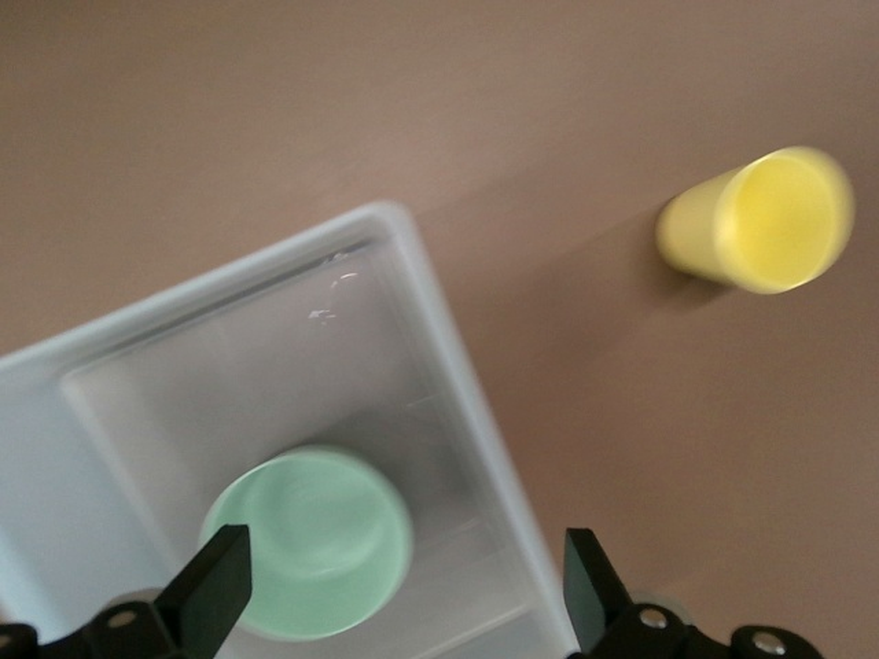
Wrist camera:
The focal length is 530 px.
### To bring the cup to the middle of the view, should the image content be dragged left or right?
left

### If someone accidentally deleted half the image and the cup vanished, which half went, right or left?
right

